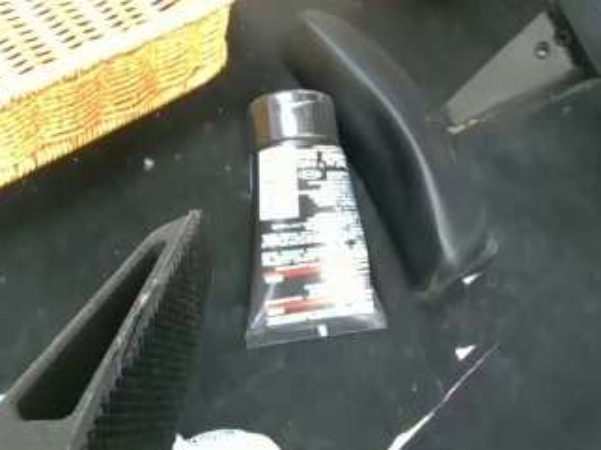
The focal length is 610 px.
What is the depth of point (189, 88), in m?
0.346
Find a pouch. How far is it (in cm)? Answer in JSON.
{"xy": [387, 135], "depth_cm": 33.9}
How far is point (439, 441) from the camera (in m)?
0.317
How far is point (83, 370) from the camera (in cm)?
8.4
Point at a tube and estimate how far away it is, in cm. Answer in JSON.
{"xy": [307, 219], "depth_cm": 31.0}
